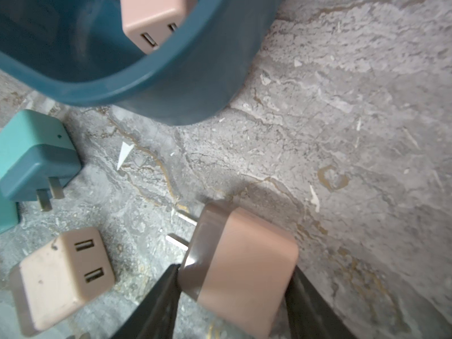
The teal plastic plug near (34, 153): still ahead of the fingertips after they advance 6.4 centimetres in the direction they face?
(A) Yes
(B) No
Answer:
(B) No
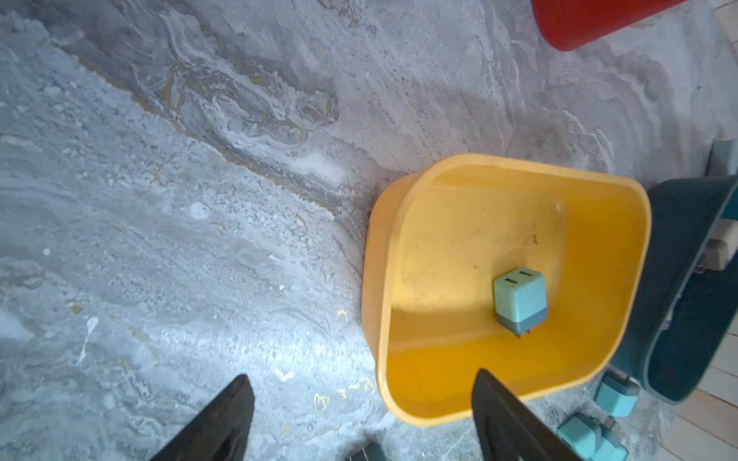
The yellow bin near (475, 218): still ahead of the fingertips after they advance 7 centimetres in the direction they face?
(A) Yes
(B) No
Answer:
(A) Yes
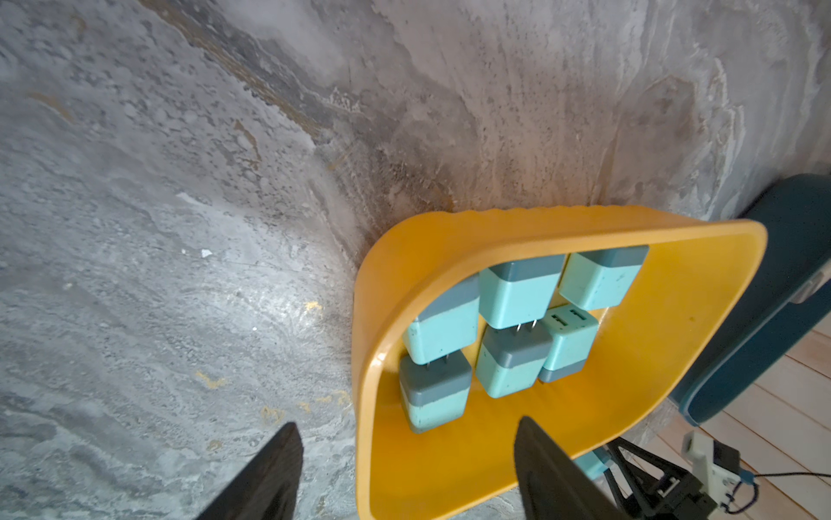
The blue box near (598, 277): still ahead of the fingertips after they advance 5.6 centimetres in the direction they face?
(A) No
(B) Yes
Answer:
(B) Yes
